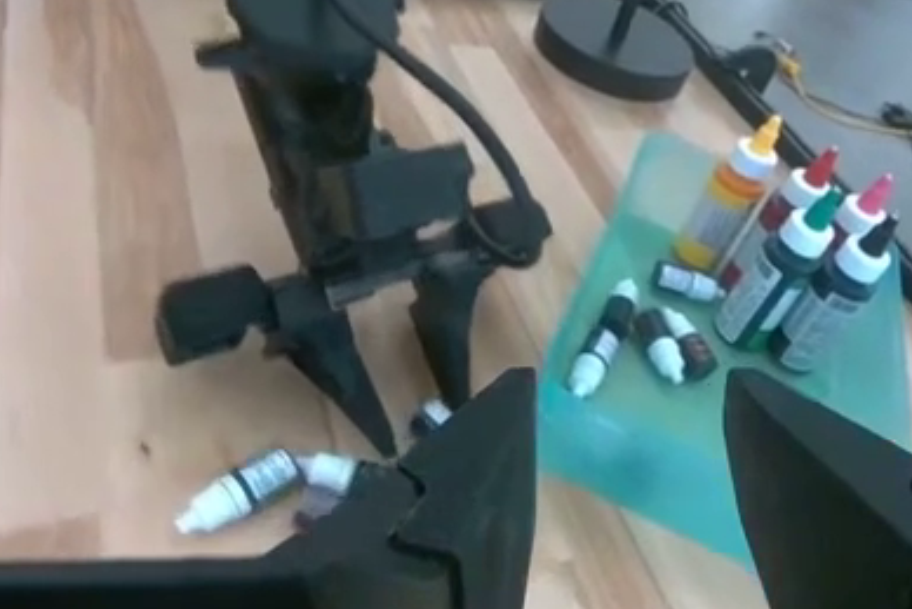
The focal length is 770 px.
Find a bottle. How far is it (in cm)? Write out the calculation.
Position in the image: (842, 285)
Endpoints: (816, 273), (860, 308)
Size in the image = √((860 - 816)² + (308 - 273)²) = 56 px
True size ≈ 3.3 cm
Depth = focal length · true size / size in the image = 770 · 3.3 / 56 = 45.4 cm
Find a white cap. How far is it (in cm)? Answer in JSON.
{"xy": [805, 238], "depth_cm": 43.0}
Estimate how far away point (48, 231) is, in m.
0.387
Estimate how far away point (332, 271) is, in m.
0.342
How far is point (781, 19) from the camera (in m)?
3.477
